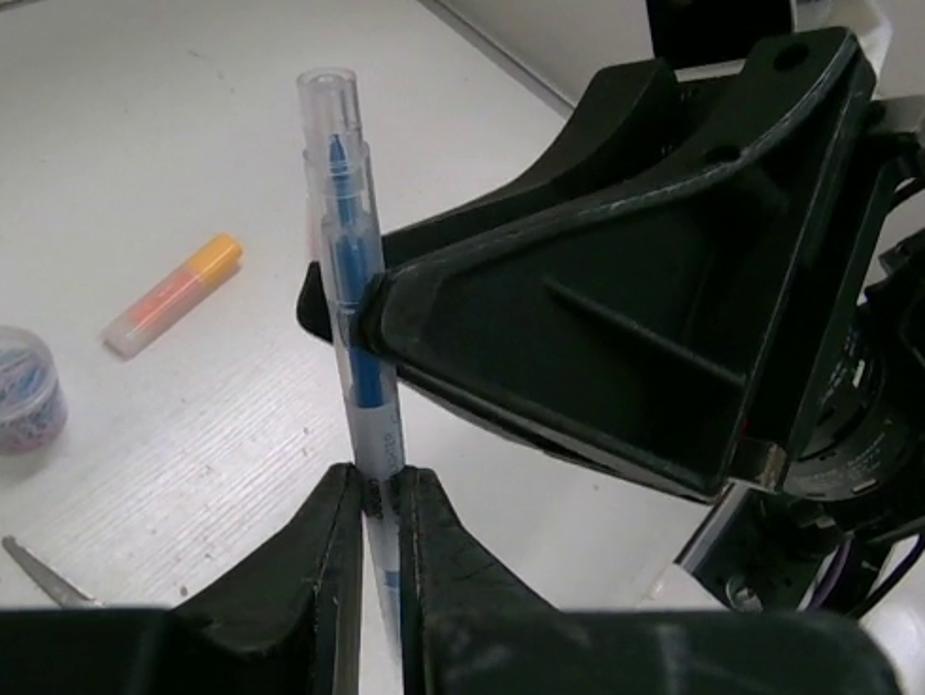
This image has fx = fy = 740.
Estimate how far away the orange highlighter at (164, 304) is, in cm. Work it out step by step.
Real span ≈ 11.5 cm
Edge pixels: (113, 348), (237, 243)
Span in the image = √((237 − 113)² + (348 − 243)²) = 162 px
Distance = focal length × real span / span in the image = 740 × 11.5 / 162 = 52.5 cm
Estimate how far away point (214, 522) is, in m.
0.45
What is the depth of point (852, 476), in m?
0.24
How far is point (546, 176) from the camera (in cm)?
15.8
